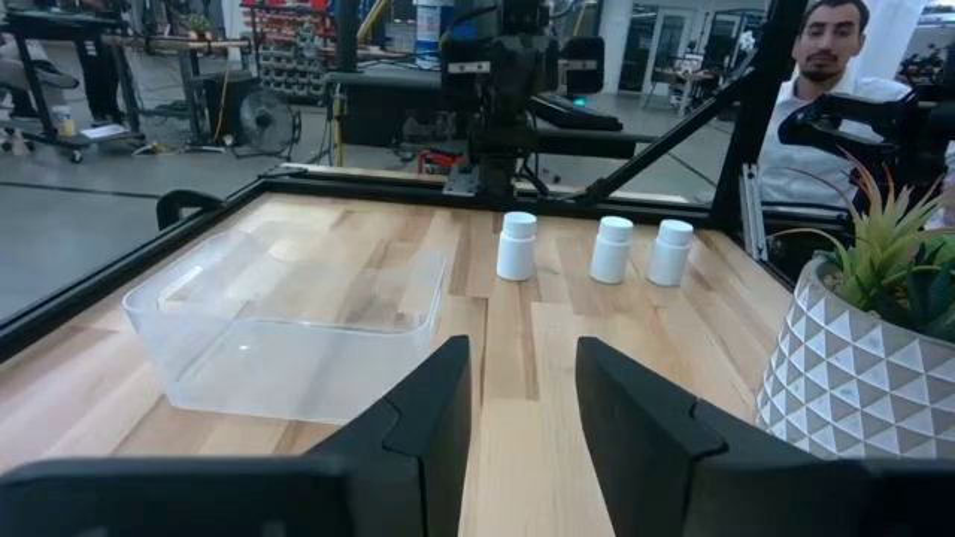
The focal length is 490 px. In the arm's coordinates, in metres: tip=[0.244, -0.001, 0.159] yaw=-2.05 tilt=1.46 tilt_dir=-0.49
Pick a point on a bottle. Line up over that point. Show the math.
Bottle: at (615, 236)
Going straight down, the gripper lands: below the picture
Offset right in the picture ≈ 0.146 m
Offset up in the picture ≈ 0.403 m
Picture right, in the arm's axes = (cos(yaw), sin(yaw)) = (cos(-2.05), sin(-2.05)) = (-0.461, -0.887)
Picture up, in the arm's axes = (-sin(yaw), cos(yaw)) = (0.887, -0.461)
Move = offset right · picture right + offset up · picture up = 0.146 · (-0.461, -0.887) + 0.403 · (0.887, -0.461) = (0.290, -0.315) m
New position = tip + move = (0.244, -0.001) + (0.290, -0.315) = (0.534, -0.316) m
Distance to move = √(0.290² + (-0.315)²) = 0.428 m
Lined up before moving (within 0.02 m)? 0.428 ≥ 0.02, so no
